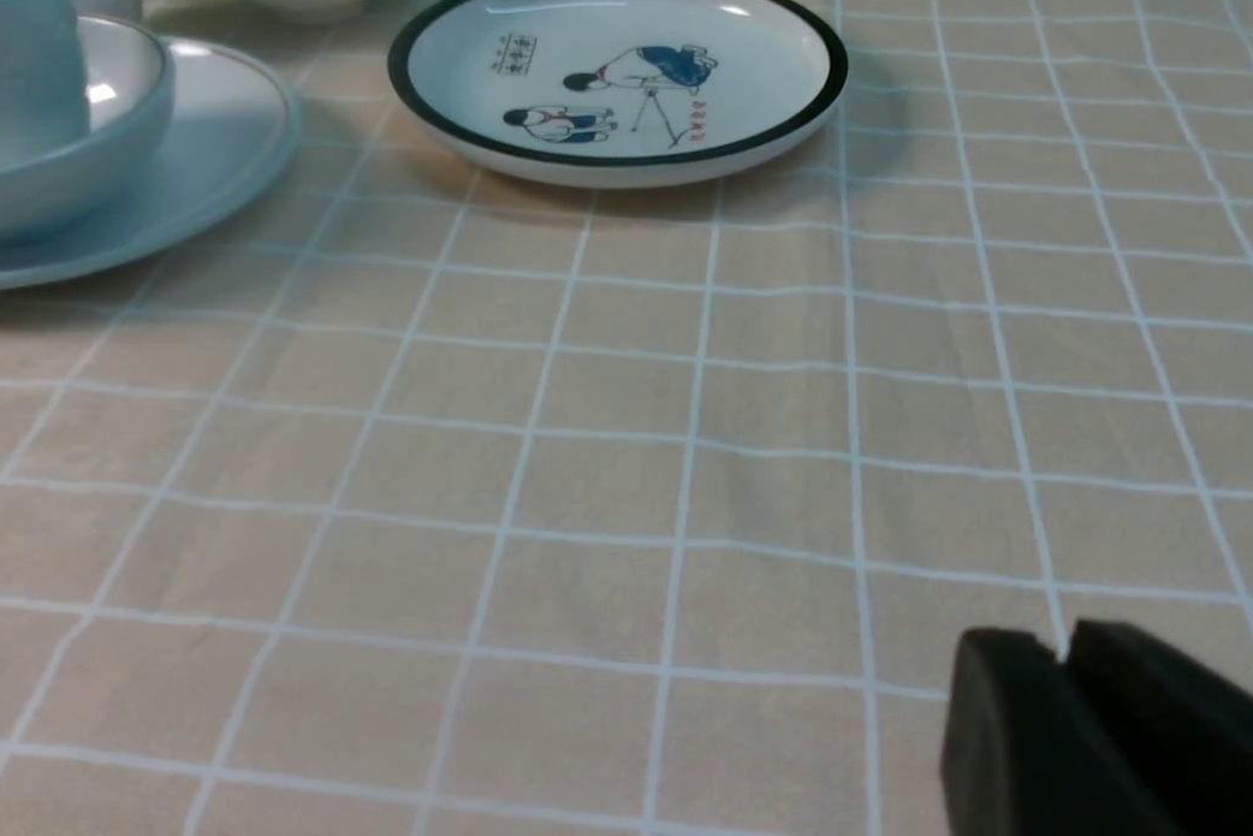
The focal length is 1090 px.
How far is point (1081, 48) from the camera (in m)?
0.521
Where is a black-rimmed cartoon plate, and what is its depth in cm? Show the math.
Position in the image: (605, 79)
Endpoints: (391, 79), (845, 79)
Span in the image = 845 − 391 = 454 px
Real span ≈ 18.5 cm
Depth = focal length × real span ÷ span in the image = 1090 × 18.5 ÷ 454 = 44.4 cm
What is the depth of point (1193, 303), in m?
0.380
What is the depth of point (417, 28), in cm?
47.8
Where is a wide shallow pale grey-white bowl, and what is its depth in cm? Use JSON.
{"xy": [22, 202], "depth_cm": 34.2}
